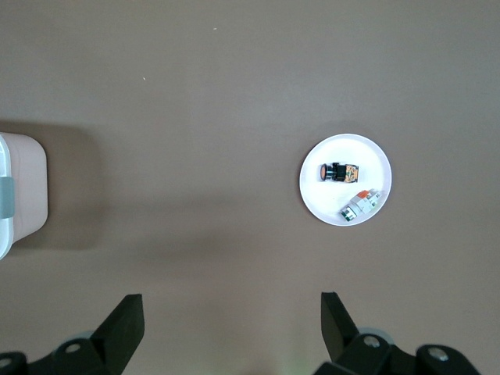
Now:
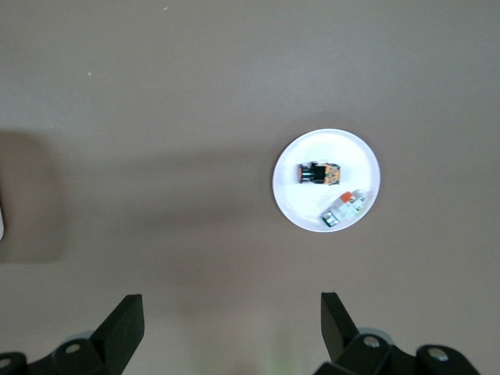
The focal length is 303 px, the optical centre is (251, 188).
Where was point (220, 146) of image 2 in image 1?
[254, 146]
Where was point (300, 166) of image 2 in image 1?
[324, 166]
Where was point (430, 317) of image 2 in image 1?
[436, 311]
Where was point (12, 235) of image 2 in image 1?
[52, 222]
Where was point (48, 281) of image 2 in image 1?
[80, 269]
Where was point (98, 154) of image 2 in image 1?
[144, 149]
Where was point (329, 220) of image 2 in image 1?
[348, 214]
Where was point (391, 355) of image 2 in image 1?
on the gripper
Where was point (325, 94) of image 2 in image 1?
[345, 105]
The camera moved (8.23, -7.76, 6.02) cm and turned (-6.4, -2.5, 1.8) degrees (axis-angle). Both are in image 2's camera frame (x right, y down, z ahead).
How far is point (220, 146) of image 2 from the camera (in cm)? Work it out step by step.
Match in image 1: (254, 146)
Lens distortion: small
With the camera's turn undone = (254, 146) rotated by (6.4, 2.5, -1.8) degrees = (266, 110)
Disparity in x = 266 - 220 = 46 px
Pixels from centre = 266 - 251 = 15 px
Depth = (focal length * move right - pixels from centre * move ahead) / disparity = (303 * 8.23 - 15 * 6.02) / 46 = (2493.69 - 90.3) / 46 = 2403.39 / 46 = 52.2 cm
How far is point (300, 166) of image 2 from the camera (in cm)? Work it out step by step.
Match in image 1: (324, 166)
Lens distortion: small
With the camera's turn undone = (324, 166) rotated by (6.4, 2.5, -1.8) degrees = (338, 129)
Disparity in x = 338 - 300 = 38 px
Pixels from centre = 338 - 251 = 87 px
Depth = (focal length * move right - pixels from centre * move ahead) / disparity = (303 * 8.23 - 87 * 6.02) / 38 = (2493.69 - 523.74) / 38 = 1969.95 / 38 = 51.8 cm
